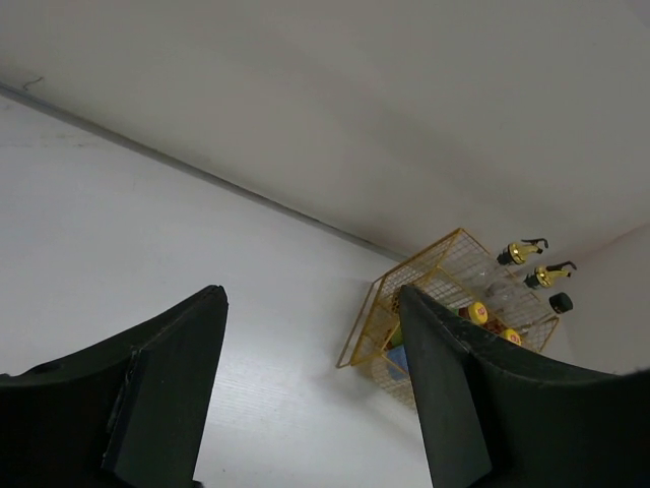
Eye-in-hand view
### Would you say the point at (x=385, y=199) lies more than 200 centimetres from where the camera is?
No

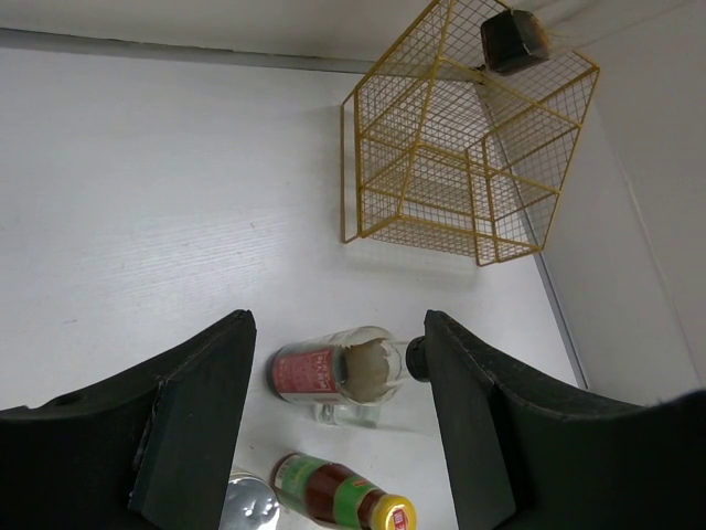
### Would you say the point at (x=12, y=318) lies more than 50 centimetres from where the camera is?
No

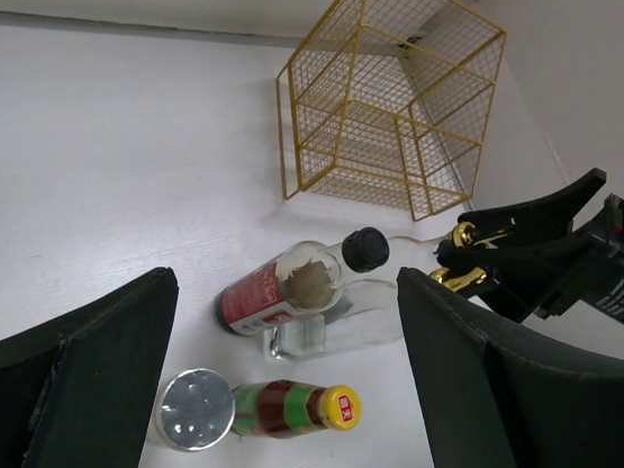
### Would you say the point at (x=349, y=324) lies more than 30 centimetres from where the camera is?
Yes

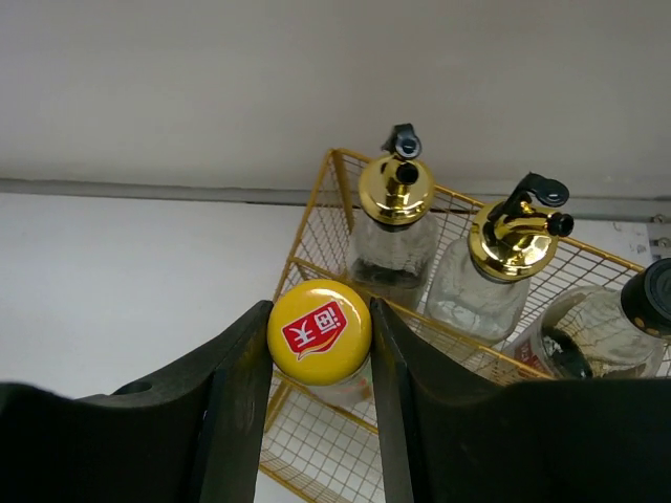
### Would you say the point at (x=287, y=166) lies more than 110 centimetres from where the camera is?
No

